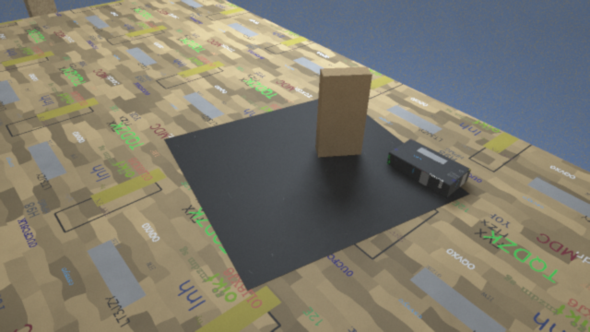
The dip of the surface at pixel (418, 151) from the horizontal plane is 0 deg.
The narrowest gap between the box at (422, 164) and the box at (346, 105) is 0.035 m.
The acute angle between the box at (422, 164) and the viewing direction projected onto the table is 44 deg.
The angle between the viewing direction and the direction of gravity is 52 deg.
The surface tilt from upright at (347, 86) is 0 deg.
